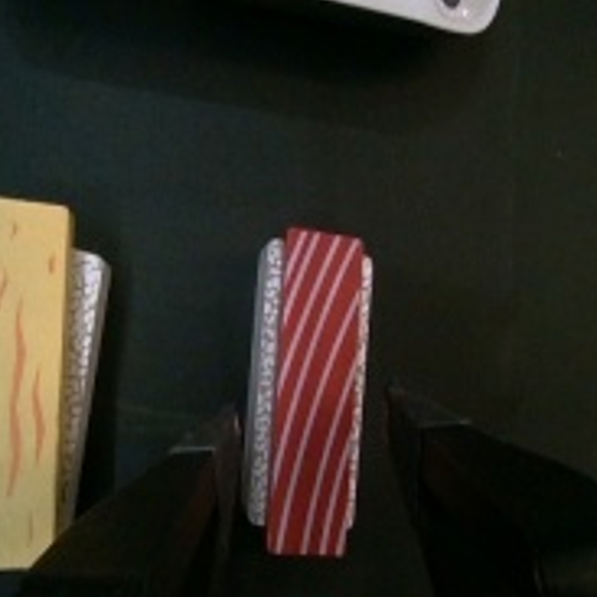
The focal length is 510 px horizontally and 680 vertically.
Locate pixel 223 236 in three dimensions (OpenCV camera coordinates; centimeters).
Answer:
(-2.8, -1.7, 19.4)

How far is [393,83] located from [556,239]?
91mm

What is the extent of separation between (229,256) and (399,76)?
9.0cm

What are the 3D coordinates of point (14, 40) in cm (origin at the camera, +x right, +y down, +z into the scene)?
(-9.8, -6.7, 18.1)

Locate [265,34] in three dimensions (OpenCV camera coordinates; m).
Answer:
(-0.012, -0.076, 0.201)

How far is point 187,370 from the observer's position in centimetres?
18.7

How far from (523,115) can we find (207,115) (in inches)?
5.39

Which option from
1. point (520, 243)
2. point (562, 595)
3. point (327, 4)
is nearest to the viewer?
point (562, 595)

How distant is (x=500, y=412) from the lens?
219mm

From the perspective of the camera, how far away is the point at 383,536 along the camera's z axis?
20.0 centimetres

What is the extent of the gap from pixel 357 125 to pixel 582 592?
16.4 centimetres

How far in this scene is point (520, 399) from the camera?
0.727ft

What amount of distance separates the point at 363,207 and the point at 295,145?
3.3cm

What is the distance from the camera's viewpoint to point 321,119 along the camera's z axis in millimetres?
206

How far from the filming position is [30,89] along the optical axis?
0.594ft

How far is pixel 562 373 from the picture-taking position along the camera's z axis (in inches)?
8.94

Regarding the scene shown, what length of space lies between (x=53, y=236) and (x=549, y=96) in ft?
0.68

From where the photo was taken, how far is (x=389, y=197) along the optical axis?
21.2 centimetres

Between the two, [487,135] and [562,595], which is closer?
[562,595]

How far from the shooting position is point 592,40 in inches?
9.28

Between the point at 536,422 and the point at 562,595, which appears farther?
the point at 536,422

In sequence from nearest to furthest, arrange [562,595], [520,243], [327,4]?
[562,595]
[327,4]
[520,243]
